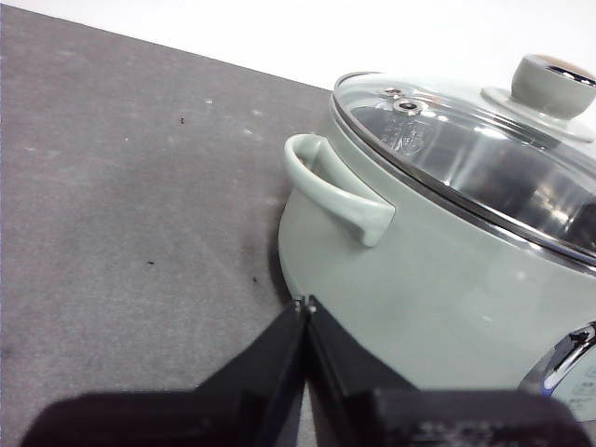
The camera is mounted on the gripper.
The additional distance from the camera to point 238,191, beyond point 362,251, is 17.8 cm.
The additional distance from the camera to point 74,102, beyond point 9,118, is 5.9 cm.
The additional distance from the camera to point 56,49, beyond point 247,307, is 25.8 cm.
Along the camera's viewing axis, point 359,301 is 23.3 cm out.
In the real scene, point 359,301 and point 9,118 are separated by 36.4 cm, point to point.
